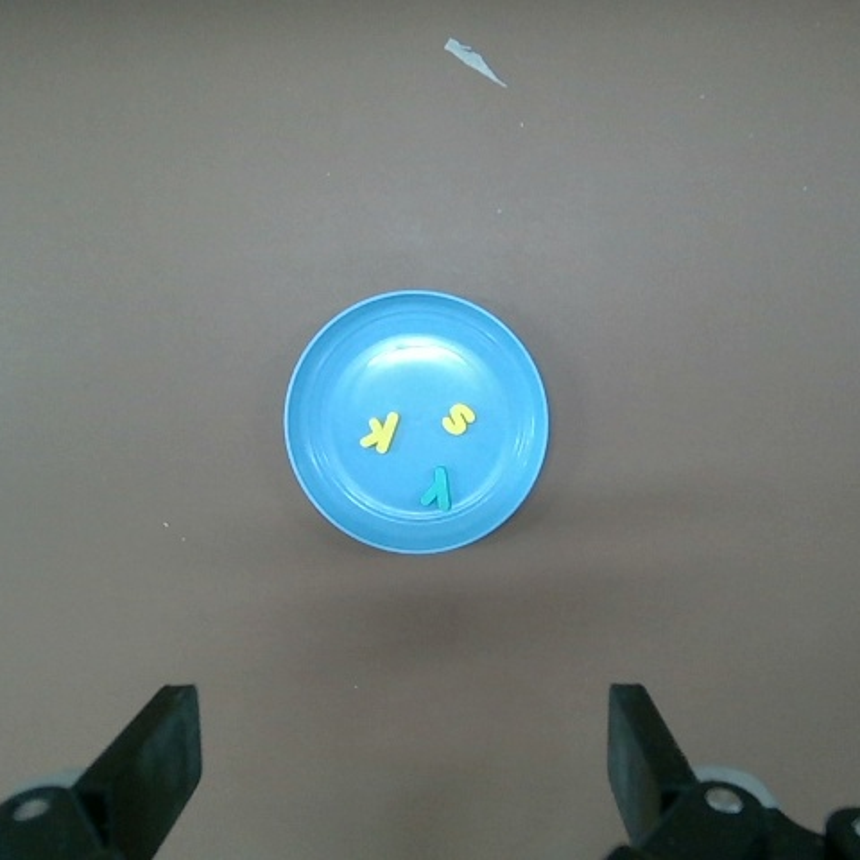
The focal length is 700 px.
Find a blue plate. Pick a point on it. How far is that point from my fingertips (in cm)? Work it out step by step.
Where the fingertips would meet: at (406, 700), depth ≈ 16.4 cm
Blue plate: at (414, 402), depth ≈ 53.4 cm
Ahead = object depth - fingertip depth = 53.4 - 16.4 = 37.0 cm
Right of the fingertips ≈ -1.7 cm
Down from the fingertips ≈ -9.0 cm
Total distance = sqrt(ahead^2 + right^2 + down^2) = sqrt(37.0^2 + (-1.7)^2 + (-9.0)^2) = 38.1 cm
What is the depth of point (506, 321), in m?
0.534
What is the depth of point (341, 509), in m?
0.532
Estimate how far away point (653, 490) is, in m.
0.544
